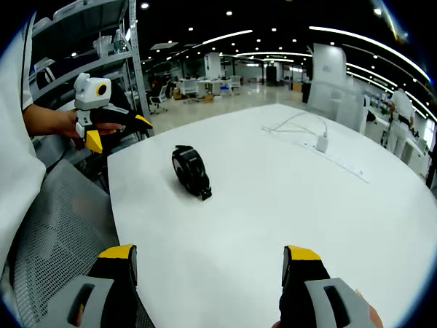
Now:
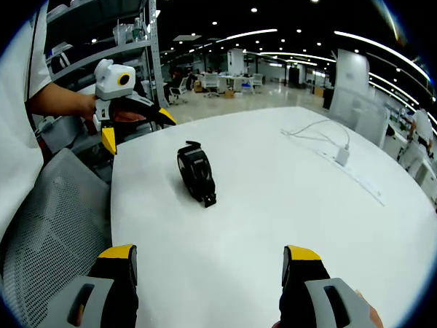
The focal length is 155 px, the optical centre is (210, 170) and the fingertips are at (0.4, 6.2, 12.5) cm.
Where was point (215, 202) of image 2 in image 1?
[211, 195]
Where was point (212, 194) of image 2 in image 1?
[207, 188]
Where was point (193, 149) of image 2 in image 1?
[186, 149]
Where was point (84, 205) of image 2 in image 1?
[86, 214]
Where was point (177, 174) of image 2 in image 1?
[172, 174]
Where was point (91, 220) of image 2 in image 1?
[94, 227]
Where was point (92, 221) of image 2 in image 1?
[95, 229]
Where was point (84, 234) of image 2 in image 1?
[89, 242]
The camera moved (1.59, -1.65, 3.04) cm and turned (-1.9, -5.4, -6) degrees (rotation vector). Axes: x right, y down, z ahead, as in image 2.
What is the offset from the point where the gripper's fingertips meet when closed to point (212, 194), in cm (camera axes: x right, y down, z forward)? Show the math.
Same point in image 1: (207, 188)
Lens distortion: small
With the camera's turn undone = (207, 188) rotated by (1.9, 5.4, 6) degrees = (220, 183)
Disparity in y = 183 - 194 = -11 px
Pixels from centre = 183 - 170 = 13 px
Depth = (focal length × move down - pixels from centre × move ahead) / disparity = (155 × (-1.65) - 13 × 3.04) / (-11) = (-255.75 - 39.52) / (-11) = -295.27 / (-11) = 26.8 cm
Right of the camera = (x - centre x) × depth / focal length = (212 - 210) × 26.8 / 155 = 0.3 cm
Down from the camera = (y - centre y) × depth / focal length = (194 - 170) × 26.8 / 155 = 4.1 cm
Offset = (right, down, depth) - fingertips = (0.3, 4.1, 26.8) - (0.4, 6.2, 12.5) = (-0.1, -2.1, 14.3) cm
Would closing now pinch that exact spot? no
